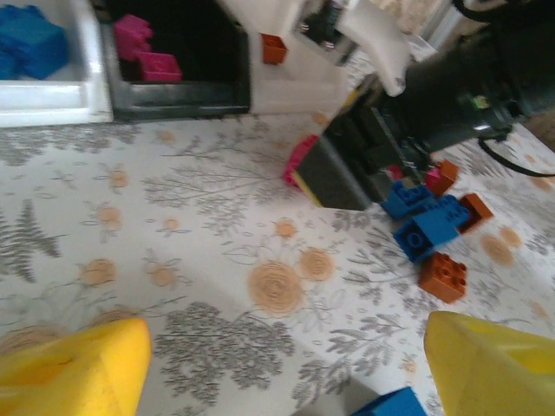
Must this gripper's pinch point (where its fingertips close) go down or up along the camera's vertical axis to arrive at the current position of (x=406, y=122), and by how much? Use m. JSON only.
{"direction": "up", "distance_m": 0.086}

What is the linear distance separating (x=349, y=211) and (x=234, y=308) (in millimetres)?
148

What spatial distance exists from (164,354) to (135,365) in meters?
0.119

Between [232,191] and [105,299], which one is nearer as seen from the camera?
[105,299]

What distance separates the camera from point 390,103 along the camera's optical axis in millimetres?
195

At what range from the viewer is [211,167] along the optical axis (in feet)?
0.962

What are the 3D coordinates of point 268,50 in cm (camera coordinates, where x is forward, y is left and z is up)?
(41.1, 1.5, 19.3)

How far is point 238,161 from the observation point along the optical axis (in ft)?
1.014

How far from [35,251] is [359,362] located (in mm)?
219

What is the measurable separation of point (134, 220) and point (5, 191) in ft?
0.270

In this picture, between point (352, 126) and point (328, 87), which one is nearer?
point (352, 126)

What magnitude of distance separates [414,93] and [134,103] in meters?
0.202

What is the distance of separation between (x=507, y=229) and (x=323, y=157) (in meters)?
0.299

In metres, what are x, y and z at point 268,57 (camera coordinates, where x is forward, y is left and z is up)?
(0.419, 0.015, 0.188)

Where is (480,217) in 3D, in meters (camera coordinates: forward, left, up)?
(0.334, -0.200, -0.009)

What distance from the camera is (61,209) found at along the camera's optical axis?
22.5 cm

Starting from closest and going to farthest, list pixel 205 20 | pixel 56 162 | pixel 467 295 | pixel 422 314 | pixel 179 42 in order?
pixel 56 162
pixel 422 314
pixel 467 295
pixel 205 20
pixel 179 42

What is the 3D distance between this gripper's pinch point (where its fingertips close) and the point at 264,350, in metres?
0.133

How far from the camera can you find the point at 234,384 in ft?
0.643

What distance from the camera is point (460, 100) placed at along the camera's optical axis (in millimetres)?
180

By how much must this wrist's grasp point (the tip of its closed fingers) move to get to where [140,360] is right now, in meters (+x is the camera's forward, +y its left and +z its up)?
(-0.004, 0.039, -0.006)

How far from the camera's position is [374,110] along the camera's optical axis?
0.610 feet

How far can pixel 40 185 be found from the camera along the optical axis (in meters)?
0.230

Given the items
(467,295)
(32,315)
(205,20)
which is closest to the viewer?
(32,315)

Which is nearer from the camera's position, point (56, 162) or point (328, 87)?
point (56, 162)

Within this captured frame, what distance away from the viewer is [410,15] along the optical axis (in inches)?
27.09

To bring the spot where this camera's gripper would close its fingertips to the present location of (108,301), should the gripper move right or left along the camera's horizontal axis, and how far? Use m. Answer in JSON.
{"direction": "left", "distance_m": 0.105}
